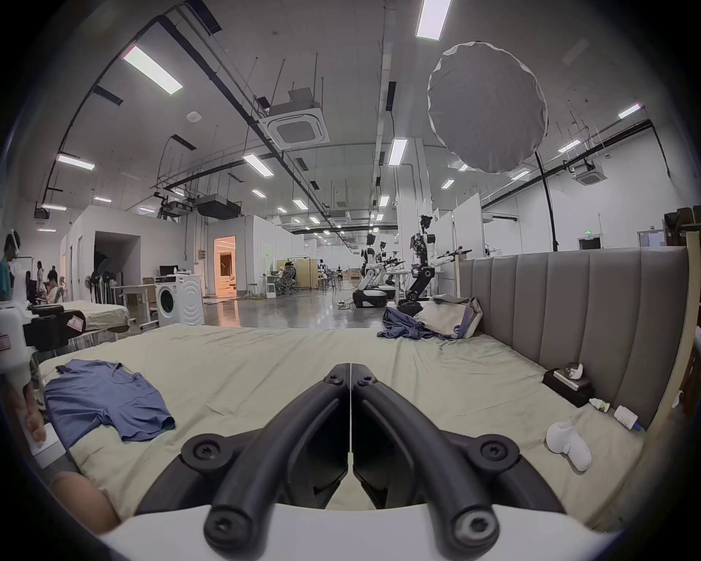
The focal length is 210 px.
Give an estimate of the distance between the point at (265, 371) and the point at (200, 413).
A. 133 millimeters B. 282 millimeters
Answer:
B
What distance is there between the point at (364, 202) and the point at (186, 386)?
A. 4067 millimeters B. 1890 millimeters C. 8755 millimeters
Answer:
C
Find how much deeper the point at (364, 202) is than the point at (188, 291) in this image.
A. 8896 millimeters B. 5825 millimeters
Answer:
B
What's the length of the vector from the point at (364, 157) to the point at (279, 392)?
A. 4181 millimeters B. 7673 millimeters C. 14081 millimeters D. 25840 millimeters
Answer:
B
What's the depth of the point at (364, 157) in this frame?
A. 22737 millimeters B. 15009 millimeters C. 6541 millimeters D. 9908 millimeters
Answer:
C
